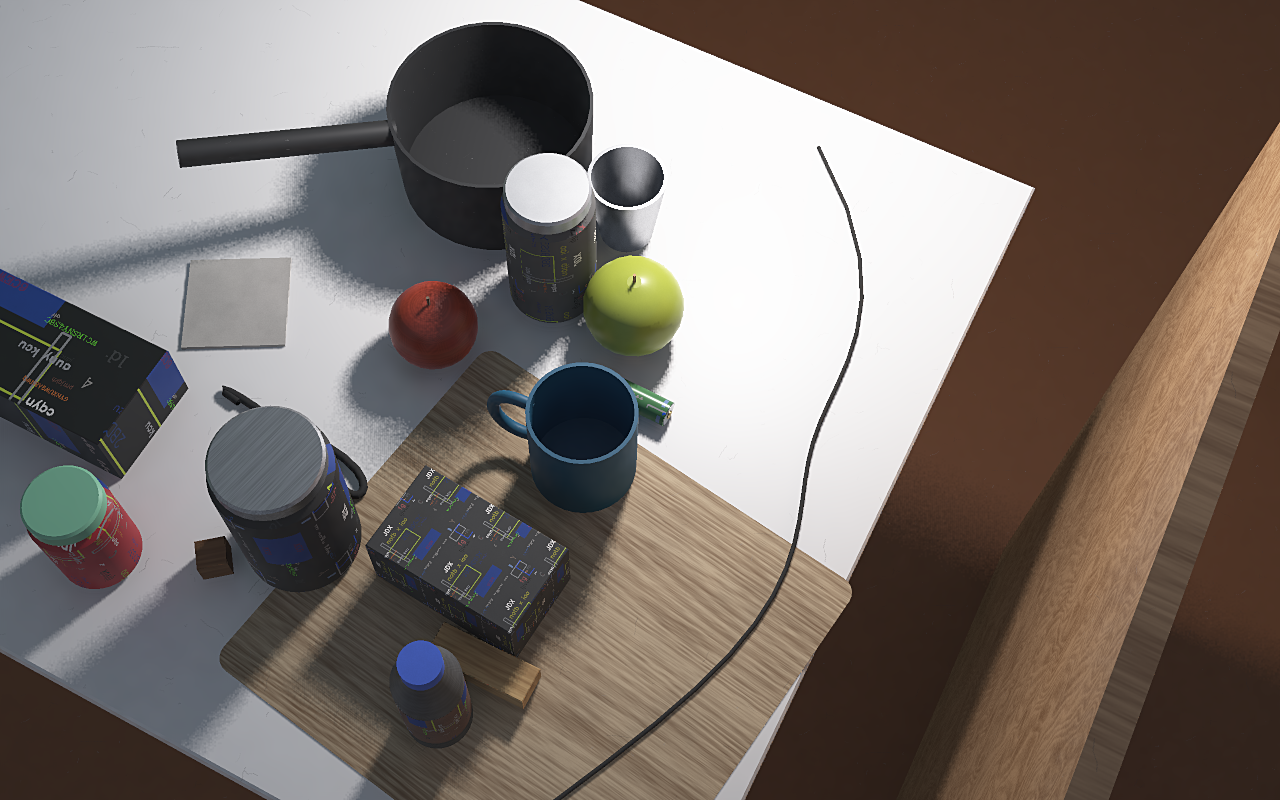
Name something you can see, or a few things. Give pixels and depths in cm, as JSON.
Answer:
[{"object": "jar", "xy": [81, 527], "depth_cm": 104.9}]

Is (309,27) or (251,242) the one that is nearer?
(251,242)

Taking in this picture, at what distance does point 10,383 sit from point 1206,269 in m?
0.925

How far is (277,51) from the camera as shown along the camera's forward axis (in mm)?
1371

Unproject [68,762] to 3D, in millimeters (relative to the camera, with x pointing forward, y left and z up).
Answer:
(1792, 682, -433)

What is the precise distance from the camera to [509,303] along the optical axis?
125.5cm

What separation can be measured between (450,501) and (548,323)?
20.9 centimetres

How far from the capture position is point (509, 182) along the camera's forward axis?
3.715 feet

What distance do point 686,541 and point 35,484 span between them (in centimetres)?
47.7

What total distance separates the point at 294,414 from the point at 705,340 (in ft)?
1.192

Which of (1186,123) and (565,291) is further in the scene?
(1186,123)

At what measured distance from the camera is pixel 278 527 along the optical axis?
3.342 feet

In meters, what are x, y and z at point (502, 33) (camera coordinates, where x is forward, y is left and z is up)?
(1.278, 0.117, 0.312)

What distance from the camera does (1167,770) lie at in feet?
5.948

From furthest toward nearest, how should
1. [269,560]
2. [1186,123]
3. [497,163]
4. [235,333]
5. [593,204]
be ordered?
1. [1186,123]
2. [497,163]
3. [235,333]
4. [593,204]
5. [269,560]

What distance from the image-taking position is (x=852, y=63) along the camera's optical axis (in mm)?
2295

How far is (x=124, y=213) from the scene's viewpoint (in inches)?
50.71

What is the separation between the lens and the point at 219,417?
1.202 metres
